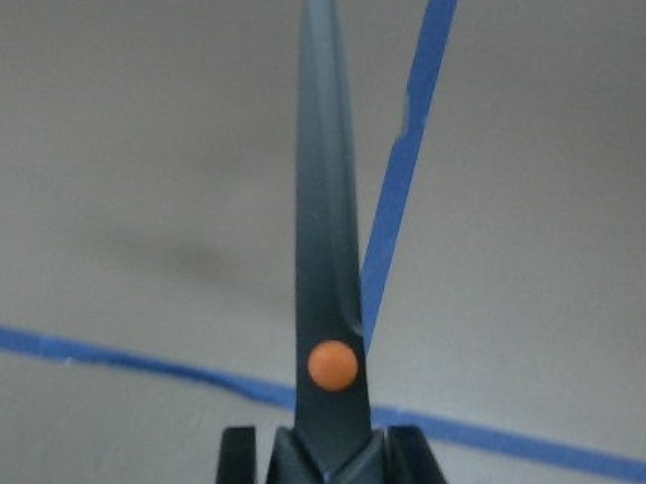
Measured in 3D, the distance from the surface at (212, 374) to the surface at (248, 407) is 2.2 centimeters.
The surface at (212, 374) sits 30.3 centimeters from the camera.
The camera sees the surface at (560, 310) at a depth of 31.2 centimeters.
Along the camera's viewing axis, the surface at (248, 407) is 30.7 centimeters out.
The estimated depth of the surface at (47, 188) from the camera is 30.2 centimeters.
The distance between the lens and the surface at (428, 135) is 29.4 centimeters.
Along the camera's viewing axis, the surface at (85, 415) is 29.8 centimeters out.
